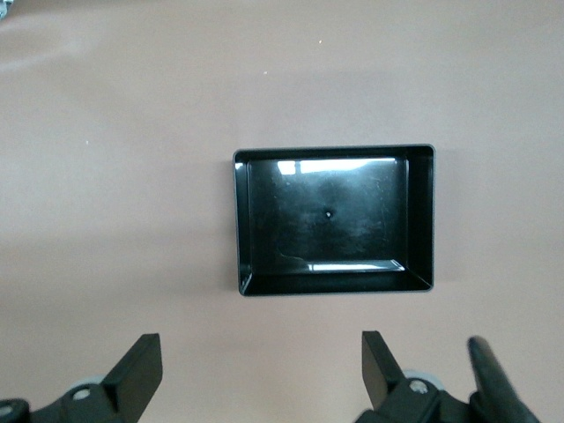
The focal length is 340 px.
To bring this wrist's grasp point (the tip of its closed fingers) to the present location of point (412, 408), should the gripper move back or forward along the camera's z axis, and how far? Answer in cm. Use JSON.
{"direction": "back", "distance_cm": 7.0}

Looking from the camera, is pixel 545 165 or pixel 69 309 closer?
pixel 545 165

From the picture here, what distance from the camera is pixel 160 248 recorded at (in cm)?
66.2

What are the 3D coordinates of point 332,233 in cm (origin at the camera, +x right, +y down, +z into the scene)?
(9.2, 3.9, 65.1)

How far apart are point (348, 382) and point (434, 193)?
409 mm

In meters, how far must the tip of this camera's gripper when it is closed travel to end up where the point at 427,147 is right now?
0.473

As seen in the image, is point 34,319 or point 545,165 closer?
point 545,165

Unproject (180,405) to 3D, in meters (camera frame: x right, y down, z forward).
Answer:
(-0.213, 0.395, 0.691)

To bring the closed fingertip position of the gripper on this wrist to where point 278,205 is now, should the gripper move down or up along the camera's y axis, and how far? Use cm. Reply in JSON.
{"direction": "up", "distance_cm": 7.3}

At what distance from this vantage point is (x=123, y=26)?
622 mm

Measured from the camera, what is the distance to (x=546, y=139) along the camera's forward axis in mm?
623

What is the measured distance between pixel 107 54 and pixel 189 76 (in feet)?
0.520

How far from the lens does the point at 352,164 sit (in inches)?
25.09

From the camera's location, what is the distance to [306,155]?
60.3 cm

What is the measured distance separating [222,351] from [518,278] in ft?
1.950

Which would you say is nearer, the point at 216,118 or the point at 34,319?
the point at 216,118

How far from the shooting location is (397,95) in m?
0.623

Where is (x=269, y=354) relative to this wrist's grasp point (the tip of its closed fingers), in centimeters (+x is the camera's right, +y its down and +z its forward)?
(-1.9, 22.3, 51.3)

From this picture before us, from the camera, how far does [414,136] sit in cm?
63.1

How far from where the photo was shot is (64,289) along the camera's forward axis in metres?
0.672

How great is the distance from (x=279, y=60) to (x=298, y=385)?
2.067 ft

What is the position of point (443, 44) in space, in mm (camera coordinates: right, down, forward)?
(289, -305, 612)

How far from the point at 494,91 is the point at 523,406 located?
67.2 cm

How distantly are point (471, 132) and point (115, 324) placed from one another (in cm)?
78.3

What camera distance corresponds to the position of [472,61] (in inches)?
24.15
